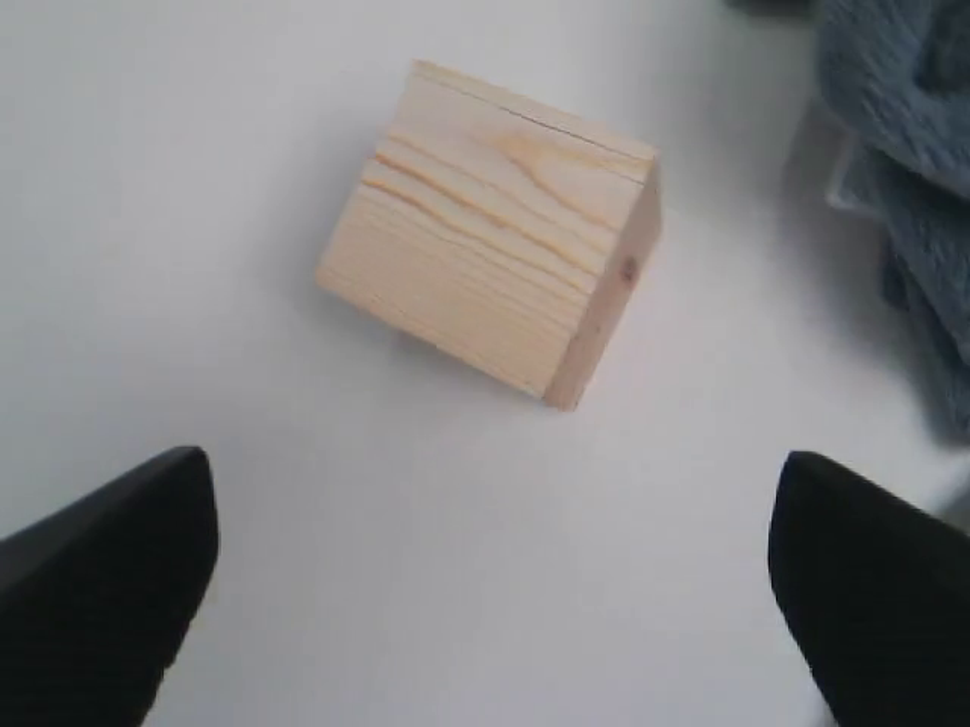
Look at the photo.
Input: closer to the fingers: the cube located at <494, 229> or the towel located at <911, 165>
Output: the cube
